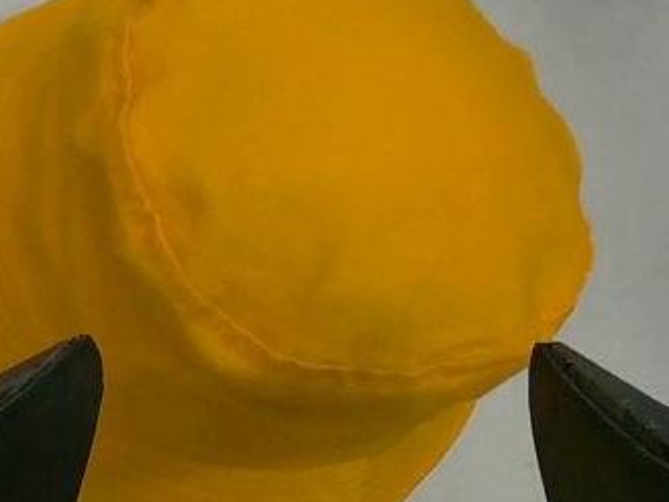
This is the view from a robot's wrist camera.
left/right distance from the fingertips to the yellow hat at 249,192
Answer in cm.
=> 1.7 centimeters left.
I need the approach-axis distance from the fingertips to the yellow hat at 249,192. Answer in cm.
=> 4.6 centimeters forward.
